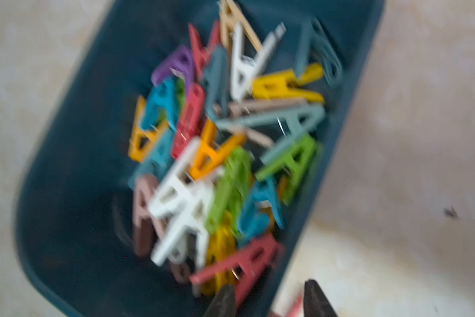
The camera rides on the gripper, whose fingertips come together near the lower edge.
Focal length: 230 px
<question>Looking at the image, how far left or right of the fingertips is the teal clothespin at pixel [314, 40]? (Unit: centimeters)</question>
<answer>right 3.4 cm</answer>
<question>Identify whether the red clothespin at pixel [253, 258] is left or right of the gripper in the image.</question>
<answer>left</answer>
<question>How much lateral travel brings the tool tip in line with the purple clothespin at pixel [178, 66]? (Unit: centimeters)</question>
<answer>left 7.8 cm</answer>
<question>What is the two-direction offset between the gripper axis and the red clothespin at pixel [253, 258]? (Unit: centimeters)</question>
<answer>left 1.2 cm, down 2.5 cm</answer>
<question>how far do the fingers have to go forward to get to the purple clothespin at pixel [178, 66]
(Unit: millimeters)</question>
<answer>142 mm</answer>
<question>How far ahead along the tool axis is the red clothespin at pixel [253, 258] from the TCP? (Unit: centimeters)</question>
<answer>4.4 cm</answer>
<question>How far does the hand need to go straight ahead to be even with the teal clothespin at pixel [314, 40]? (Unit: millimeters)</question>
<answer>146 mm</answer>
